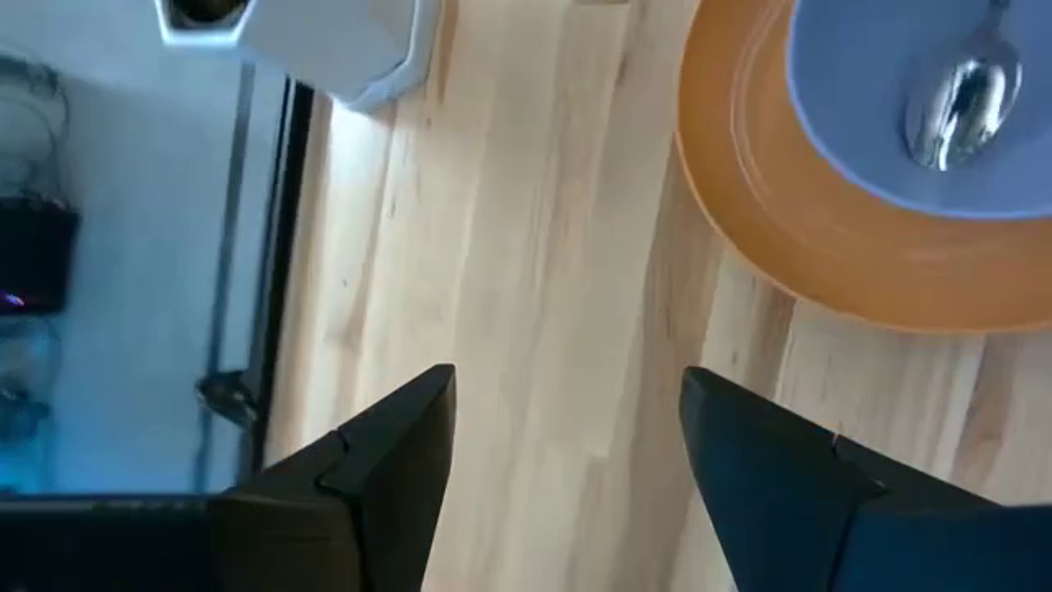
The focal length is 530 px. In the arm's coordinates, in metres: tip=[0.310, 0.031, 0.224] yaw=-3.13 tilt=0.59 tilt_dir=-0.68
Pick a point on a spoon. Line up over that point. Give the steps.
Spoon: at (962, 97)
Where the gripper would land: (730, 339)
Gap right in the image ≈ 0.110 m
Gap up in the image ≈ 0.120 m
Image right, in the arm's axes = (cos(yaw), sin(yaw)) = (cos(-3.13), sin(-3.13)) = (-1.000, -0.012)
Image up, in the arm's axes = (-sin(yaw), cos(yaw)) = (0.012, -1.000)
Move = gap right × image right + gap up × image up = 0.110 × (-1.000, -0.012) + 0.120 × (0.012, -1.000) = (-0.109, -0.121) m
Target = tip + move = (0.310, 0.031) + (-0.109, -0.121) = (0.201, -0.090) m
Distance to move = √((-0.109)² + (-0.121)²) = 0.163 m
Already lined up (within 0.02 m)? 0.163 ≥ 0.02, so no
